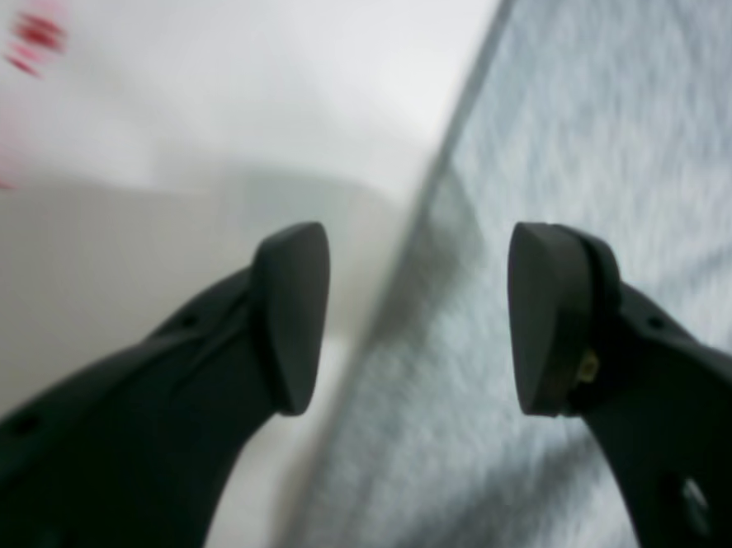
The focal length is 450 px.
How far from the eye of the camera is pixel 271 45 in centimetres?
13.4

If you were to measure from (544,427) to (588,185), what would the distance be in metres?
0.080

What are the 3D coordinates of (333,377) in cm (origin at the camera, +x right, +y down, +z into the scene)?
(-0.9, 2.9, 12.9)

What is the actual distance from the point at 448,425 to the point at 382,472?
0.023 meters

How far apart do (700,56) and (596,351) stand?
13.7 cm

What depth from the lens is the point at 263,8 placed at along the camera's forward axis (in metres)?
0.135

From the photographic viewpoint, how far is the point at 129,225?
0.128 meters

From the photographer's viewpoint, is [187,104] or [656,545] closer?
[656,545]

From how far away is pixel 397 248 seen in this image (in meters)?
0.133

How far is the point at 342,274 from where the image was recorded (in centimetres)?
13.1

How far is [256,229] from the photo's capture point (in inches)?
5.13

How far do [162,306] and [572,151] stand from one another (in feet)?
0.429

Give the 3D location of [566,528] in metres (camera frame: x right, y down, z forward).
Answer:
(0.062, 0.080, 0.131)

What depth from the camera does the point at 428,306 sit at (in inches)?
5.22

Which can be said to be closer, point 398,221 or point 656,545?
point 656,545

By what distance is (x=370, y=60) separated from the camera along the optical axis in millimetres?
137

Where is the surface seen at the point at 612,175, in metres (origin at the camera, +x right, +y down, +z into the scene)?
(0.083, -0.033, 0.140)

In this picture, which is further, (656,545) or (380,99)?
(380,99)

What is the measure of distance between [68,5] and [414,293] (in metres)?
0.121

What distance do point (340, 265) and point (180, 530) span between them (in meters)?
0.075

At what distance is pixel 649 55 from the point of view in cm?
14.4
